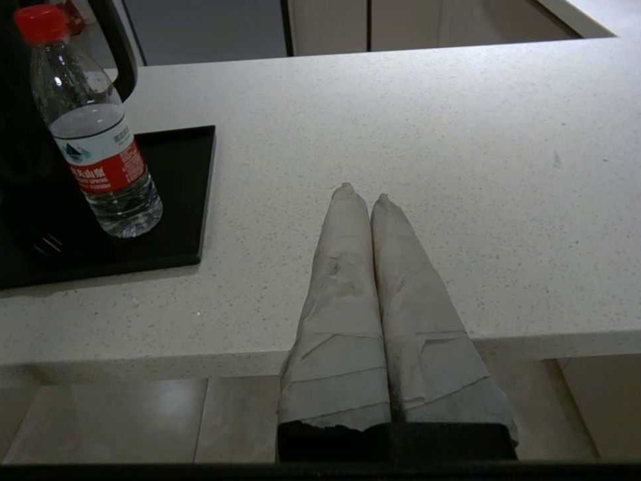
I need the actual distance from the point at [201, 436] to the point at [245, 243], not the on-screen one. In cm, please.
About 92.0 cm.
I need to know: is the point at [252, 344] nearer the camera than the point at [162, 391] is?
Yes.
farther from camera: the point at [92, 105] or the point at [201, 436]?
The point at [201, 436] is farther.
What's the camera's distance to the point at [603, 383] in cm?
Around 92.7 cm.
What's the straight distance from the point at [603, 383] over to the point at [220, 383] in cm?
roughly 97.7 cm
